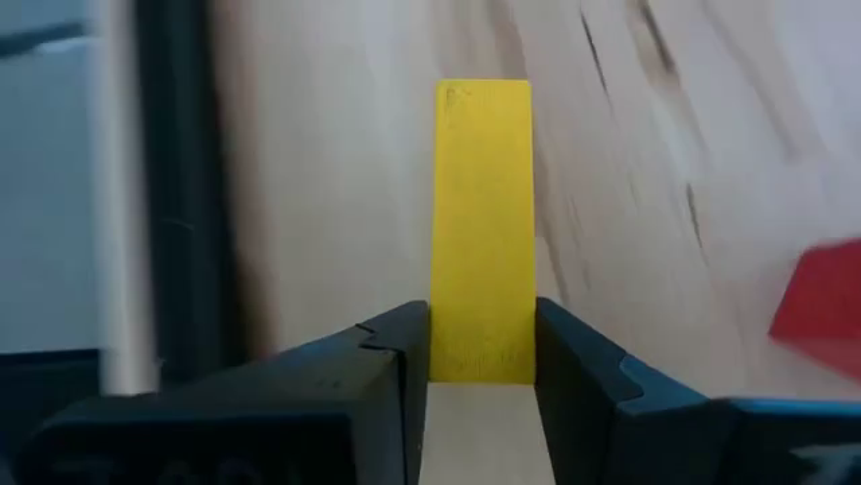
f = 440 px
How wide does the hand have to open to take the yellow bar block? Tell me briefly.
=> I'd estimate 2.1 centimetres.
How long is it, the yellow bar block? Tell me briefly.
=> 6.7 centimetres or so.
